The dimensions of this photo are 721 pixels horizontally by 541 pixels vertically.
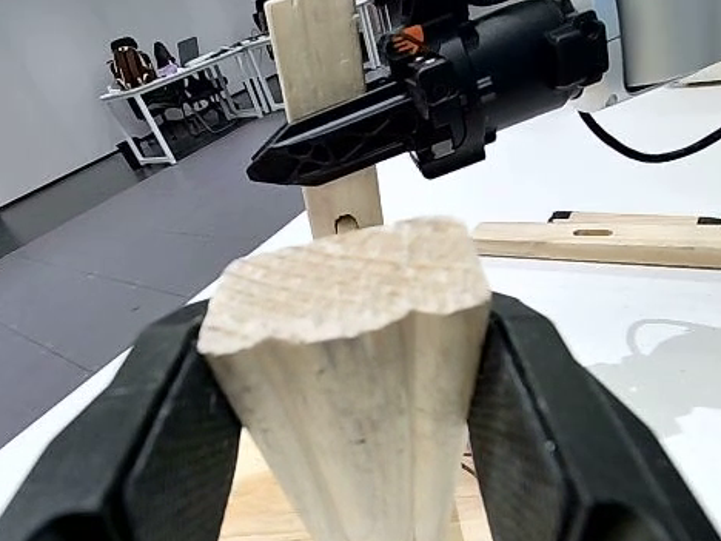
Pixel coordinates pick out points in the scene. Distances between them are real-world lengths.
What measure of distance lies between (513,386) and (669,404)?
27.4cm

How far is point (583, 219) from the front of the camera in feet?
1.473

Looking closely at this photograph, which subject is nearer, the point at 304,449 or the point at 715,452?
the point at 304,449

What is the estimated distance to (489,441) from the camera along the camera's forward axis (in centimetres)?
7.3

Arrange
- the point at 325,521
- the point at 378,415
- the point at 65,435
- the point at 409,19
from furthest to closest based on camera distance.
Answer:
1. the point at 409,19
2. the point at 325,521
3. the point at 378,415
4. the point at 65,435

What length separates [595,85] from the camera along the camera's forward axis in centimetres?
19.5

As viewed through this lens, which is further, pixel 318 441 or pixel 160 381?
pixel 318 441

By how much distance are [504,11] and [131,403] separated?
0.667 feet

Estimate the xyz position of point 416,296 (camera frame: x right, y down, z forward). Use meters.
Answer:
(0.009, 0.004, 0.071)

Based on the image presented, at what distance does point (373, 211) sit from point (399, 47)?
7.7 centimetres

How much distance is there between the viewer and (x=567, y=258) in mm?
422

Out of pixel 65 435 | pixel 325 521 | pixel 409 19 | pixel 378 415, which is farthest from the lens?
pixel 409 19

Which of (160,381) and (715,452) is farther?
(715,452)

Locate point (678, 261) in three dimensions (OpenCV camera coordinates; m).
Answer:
(0.258, -0.007, 0.368)

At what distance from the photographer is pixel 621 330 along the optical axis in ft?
1.090

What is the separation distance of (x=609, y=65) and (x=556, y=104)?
2.3cm

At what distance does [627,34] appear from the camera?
188 millimetres

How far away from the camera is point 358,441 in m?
0.086

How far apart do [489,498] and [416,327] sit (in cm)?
3.2

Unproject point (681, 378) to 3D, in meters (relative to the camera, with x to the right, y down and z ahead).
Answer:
(0.203, 0.068, 0.284)

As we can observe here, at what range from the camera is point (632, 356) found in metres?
0.309

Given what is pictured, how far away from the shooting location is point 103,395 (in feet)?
0.207
